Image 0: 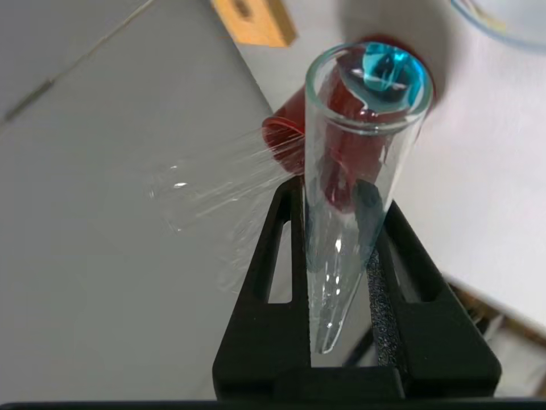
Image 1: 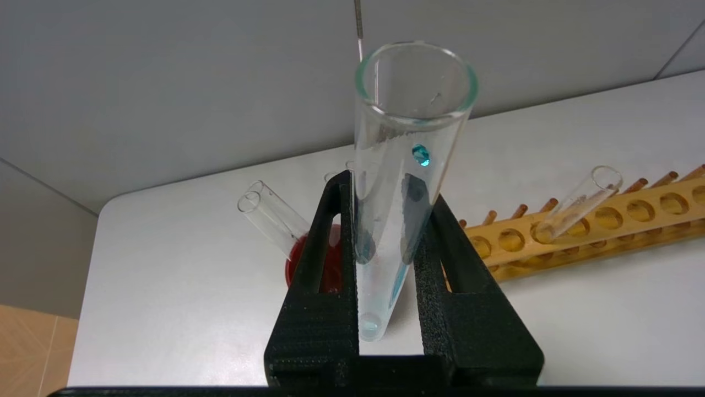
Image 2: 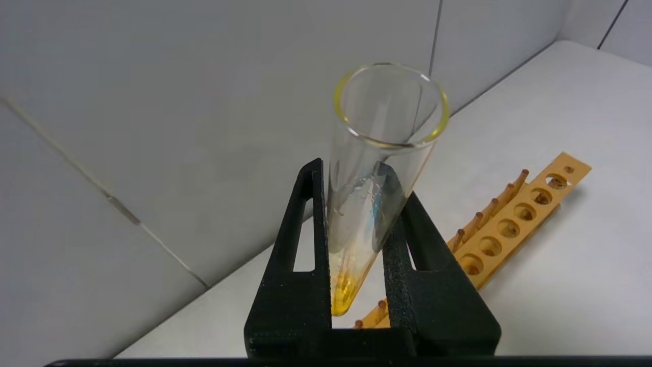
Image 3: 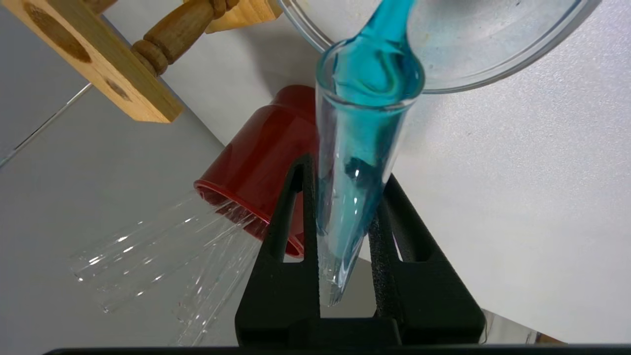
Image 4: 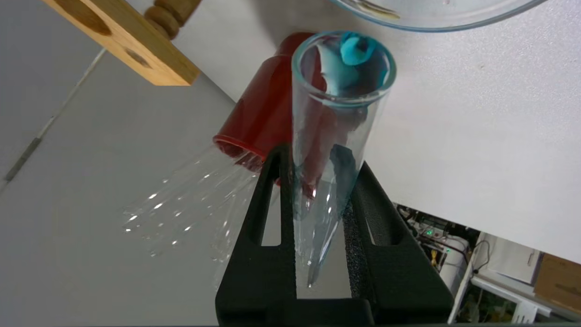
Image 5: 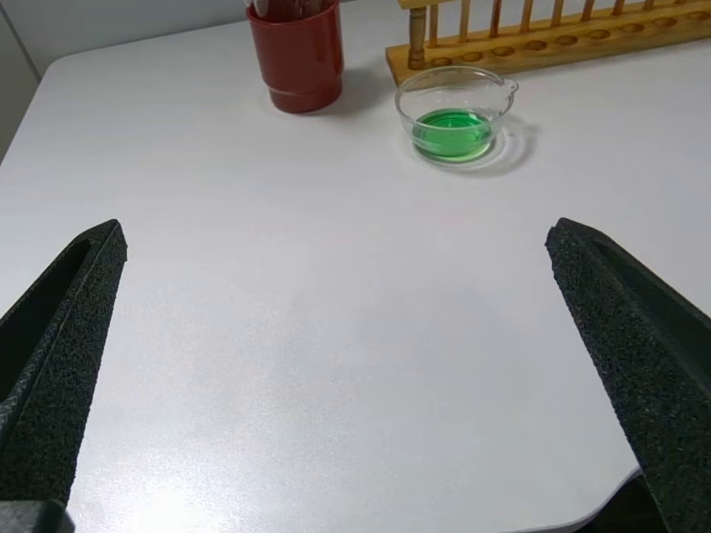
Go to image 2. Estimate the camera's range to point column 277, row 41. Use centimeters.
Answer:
29.3 cm.
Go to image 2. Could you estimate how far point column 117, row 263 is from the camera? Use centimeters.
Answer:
The depth is 32.7 cm.
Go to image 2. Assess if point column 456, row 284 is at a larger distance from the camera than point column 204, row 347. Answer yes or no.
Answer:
No
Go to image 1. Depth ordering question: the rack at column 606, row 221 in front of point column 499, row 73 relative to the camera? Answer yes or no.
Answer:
Yes
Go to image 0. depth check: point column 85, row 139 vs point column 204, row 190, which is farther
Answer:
Point column 204, row 190, it's more distant.
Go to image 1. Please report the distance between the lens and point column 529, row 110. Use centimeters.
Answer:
About 48.6 cm.
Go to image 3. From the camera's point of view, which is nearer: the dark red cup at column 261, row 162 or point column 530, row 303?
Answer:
That's the dark red cup at column 261, row 162.
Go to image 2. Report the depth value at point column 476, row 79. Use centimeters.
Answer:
It's roughly 56.7 cm from the lens.
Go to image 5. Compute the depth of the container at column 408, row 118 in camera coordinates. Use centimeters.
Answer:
Around 41.9 cm.
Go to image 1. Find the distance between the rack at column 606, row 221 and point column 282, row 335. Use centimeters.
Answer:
They're about 34.8 cm apart.
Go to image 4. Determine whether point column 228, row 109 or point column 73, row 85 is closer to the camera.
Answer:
Point column 73, row 85.
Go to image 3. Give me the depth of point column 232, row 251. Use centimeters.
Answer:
Around 45.6 cm.
